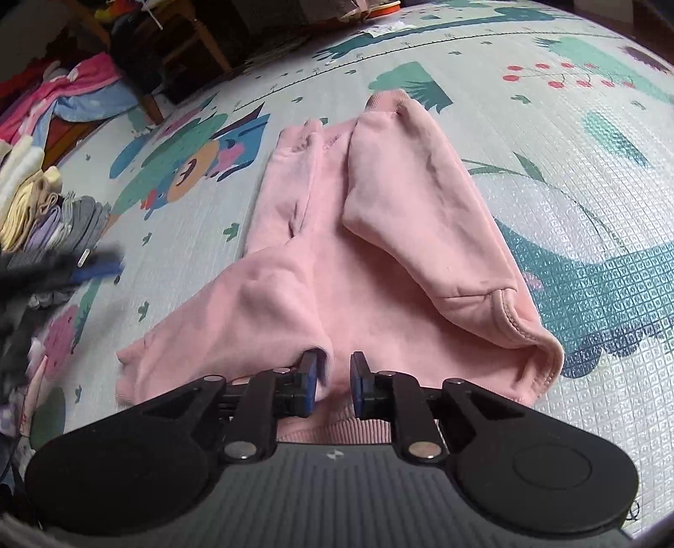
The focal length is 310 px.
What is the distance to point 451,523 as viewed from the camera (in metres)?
0.036

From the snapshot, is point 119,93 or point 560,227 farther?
point 119,93

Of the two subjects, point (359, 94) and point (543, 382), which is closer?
point (543, 382)

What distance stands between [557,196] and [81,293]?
68.9cm

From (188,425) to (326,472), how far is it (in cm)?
3.4

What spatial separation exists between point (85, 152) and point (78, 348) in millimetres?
778

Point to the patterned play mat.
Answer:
(589, 176)

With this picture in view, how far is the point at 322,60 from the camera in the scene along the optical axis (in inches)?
23.51

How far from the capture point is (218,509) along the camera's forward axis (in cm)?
4.0

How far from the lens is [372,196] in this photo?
219mm

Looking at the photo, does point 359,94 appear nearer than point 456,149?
No

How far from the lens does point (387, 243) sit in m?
0.190

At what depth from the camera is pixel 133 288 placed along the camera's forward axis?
13.56 inches

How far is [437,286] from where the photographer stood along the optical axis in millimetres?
161

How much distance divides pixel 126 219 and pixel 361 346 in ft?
1.813

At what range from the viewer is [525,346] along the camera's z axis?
133mm

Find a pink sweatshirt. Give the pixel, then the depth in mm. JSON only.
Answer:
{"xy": [378, 235], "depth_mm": 197}

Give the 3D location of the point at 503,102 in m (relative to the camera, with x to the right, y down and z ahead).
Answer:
(0.205, -0.214, 0.282)

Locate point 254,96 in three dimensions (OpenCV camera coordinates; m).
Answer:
(-0.175, -0.427, 0.605)
